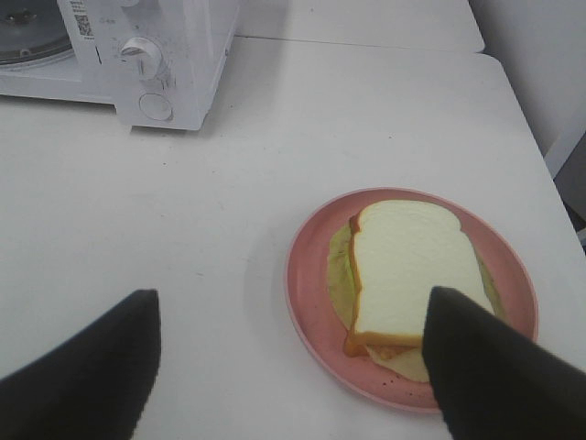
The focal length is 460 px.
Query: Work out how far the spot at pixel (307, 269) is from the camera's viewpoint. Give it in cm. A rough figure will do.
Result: Approximately 41 centimetres.
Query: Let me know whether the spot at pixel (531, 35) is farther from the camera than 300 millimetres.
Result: Yes.
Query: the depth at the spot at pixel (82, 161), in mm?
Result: Approximately 504 millimetres.
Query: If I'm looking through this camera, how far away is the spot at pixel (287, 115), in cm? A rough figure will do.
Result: Approximately 57 centimetres.
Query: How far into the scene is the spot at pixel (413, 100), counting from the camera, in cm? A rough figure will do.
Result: Approximately 60 centimetres.
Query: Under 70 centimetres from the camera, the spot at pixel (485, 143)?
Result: Yes.
